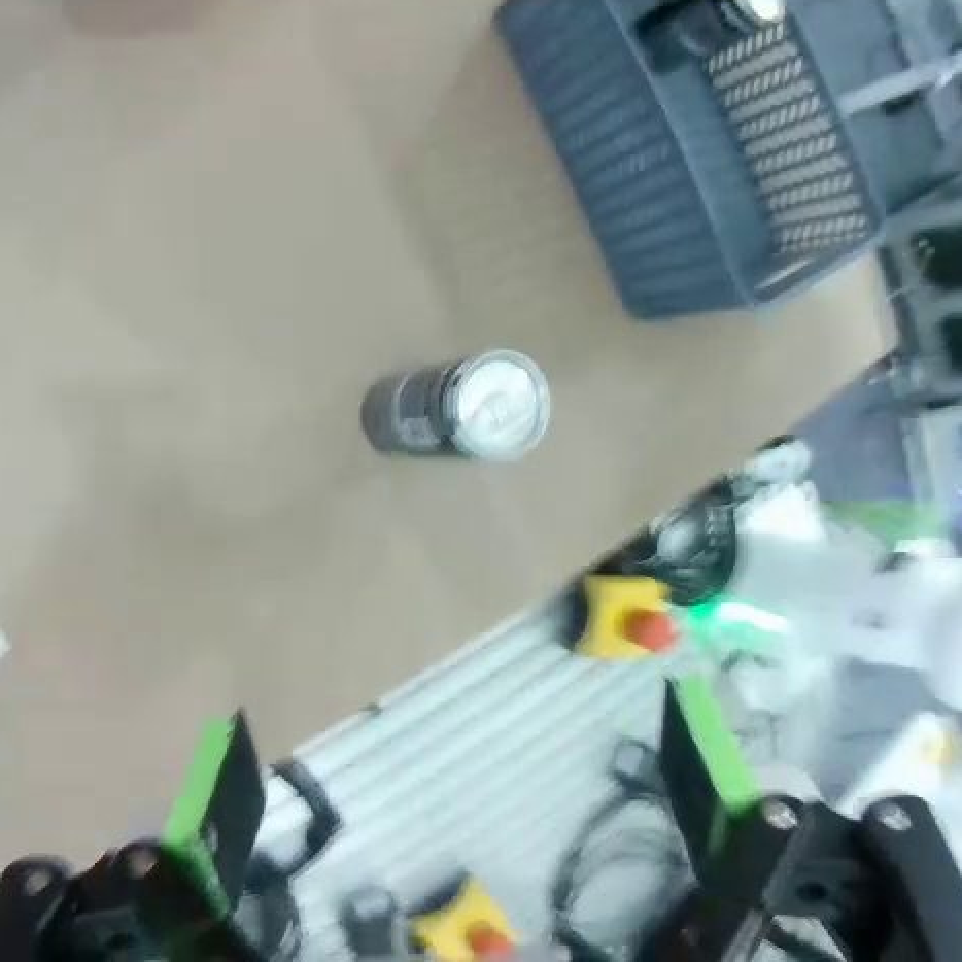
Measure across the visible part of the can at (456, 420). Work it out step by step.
Physical size: about 4.8 cm
Edge pixels: (456, 361), (456, 456)
Size in the image = 456 - 361 = 95 px
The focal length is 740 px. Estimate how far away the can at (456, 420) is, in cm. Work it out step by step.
Depth = focal length * physical size / size in the image = 740 * 4.8 / 95 = 37.4 cm
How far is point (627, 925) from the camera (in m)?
0.817
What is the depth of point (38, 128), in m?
0.375
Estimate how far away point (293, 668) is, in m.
0.471
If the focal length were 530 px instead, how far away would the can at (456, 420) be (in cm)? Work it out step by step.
Depth = focal length * physical size / size in the image = 530 * 4.8 / 95 = 26.8 cm
